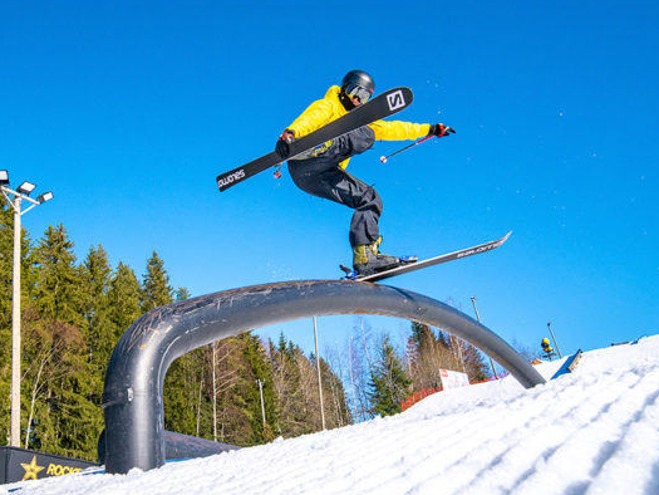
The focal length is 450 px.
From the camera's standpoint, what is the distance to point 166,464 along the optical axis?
2.96m

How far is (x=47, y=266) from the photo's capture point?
958 inches

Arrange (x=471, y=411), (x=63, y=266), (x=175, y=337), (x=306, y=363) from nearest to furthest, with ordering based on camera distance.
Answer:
(x=471, y=411), (x=175, y=337), (x=63, y=266), (x=306, y=363)

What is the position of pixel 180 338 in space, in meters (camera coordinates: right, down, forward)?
(-1.10, 0.67, 3.26)

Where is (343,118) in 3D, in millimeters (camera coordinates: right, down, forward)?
(118, -1170, 4180)

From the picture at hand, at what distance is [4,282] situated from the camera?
1827 cm

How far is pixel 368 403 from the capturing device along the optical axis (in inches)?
1607

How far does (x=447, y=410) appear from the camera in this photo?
2.67 metres

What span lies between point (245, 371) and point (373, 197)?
29.2 meters

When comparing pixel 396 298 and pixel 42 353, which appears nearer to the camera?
pixel 396 298

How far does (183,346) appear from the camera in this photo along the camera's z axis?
10.9 feet

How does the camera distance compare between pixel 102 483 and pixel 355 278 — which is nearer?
pixel 102 483

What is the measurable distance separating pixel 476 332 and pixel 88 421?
21.1 meters

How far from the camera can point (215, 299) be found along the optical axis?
3575 millimetres

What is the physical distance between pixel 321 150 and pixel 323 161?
14 centimetres

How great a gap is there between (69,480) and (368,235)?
3334mm

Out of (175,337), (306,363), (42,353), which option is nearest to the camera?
(175,337)

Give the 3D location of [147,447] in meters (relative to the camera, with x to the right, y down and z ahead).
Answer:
(-1.17, 1.28, 2.81)

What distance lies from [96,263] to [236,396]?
40.8 ft

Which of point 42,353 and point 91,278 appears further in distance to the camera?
point 91,278

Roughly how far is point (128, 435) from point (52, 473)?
560 cm

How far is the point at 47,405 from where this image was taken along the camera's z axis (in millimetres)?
19831

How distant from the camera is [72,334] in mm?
21025
